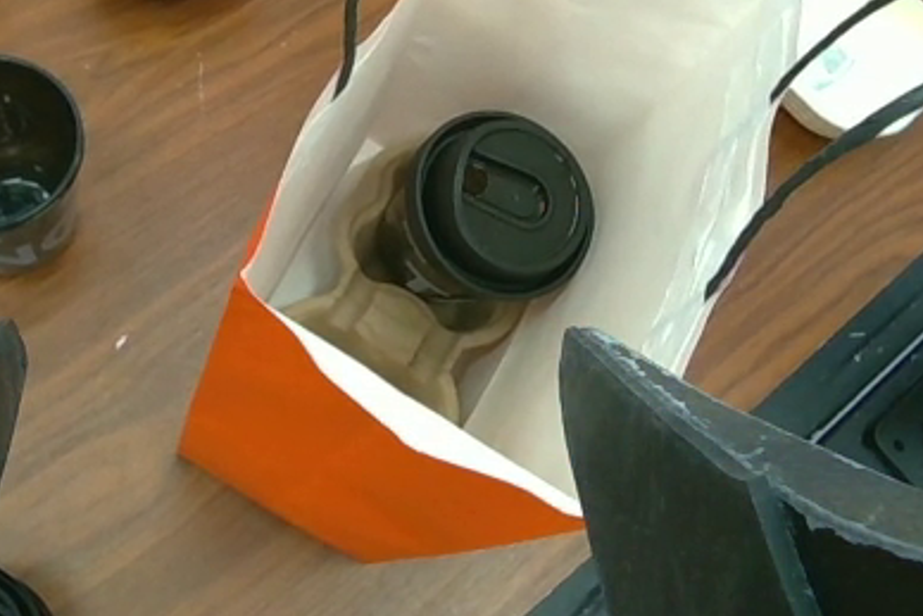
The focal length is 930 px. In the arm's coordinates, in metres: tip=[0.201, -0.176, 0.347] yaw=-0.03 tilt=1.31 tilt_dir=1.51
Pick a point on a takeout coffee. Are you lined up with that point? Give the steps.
Takeout coffee: pixel (491, 212)
Going straight down, the gripper lands at: (220, 550)
Error right in the picture ≈ 0.105 m
Error up in the picture ≈ 0.126 m
Picture right, in the arm's axes = (cos(yaw), sin(yaw)) = (cos(-0.03), sin(-0.03)) = (1.000, -0.030)
Picture up, in the arm's axes = (-sin(yaw), cos(yaw)) = (0.030, 1.000)
Move = error right * picture right + error up * picture up = 0.105 * (1.000, -0.030) + 0.126 * (0.030, 1.000) = (0.109, 0.123) m
New position = tip + move = (0.201, -0.176) + (0.109, 0.123) = (0.310, -0.053) m
Distance to move = sqrt(0.109^2 + 0.123^2) = 0.164 m
Lined up (within 0.02 m)? 0.164 >= 0.02, so no
